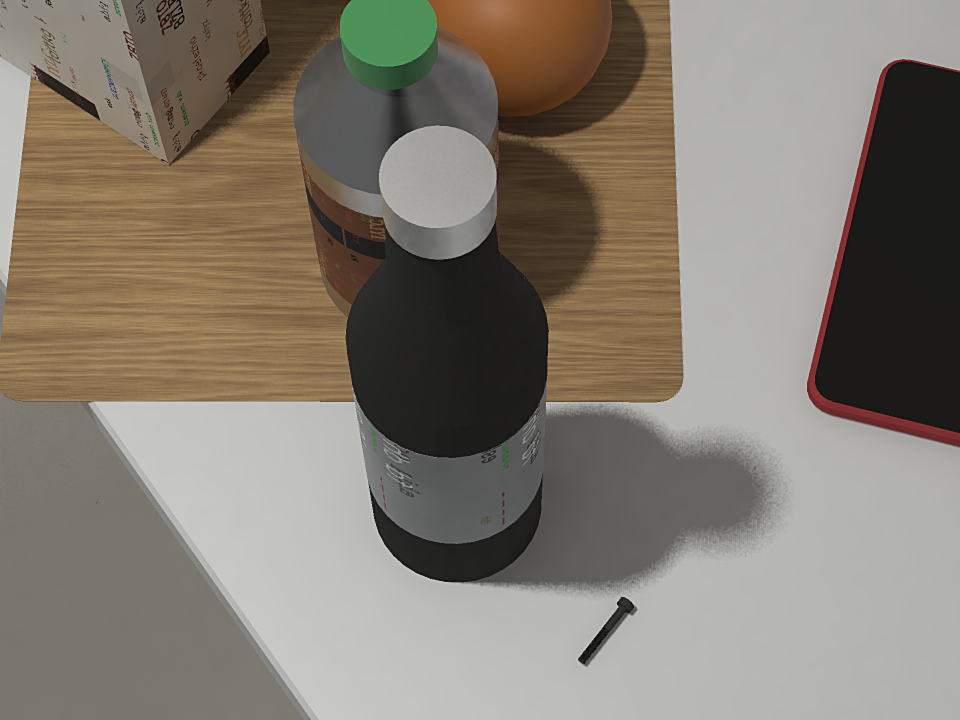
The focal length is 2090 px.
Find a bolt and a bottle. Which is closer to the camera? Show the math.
Bolt: pixel (607, 628), depth ≈ 71.7 cm
Bottle: pixel (449, 367), depth ≈ 58.6 cm
Depths: 58.6 < 71.7
Closer to the camera: bottle
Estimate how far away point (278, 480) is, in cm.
74.6
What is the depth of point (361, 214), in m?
0.687
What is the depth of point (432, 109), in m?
0.660
